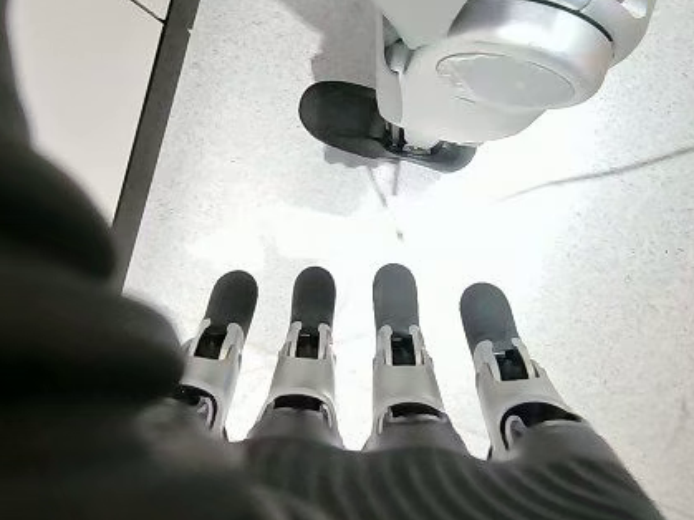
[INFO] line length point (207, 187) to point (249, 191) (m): 0.048
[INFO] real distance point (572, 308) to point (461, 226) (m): 0.140
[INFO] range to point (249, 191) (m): 0.541
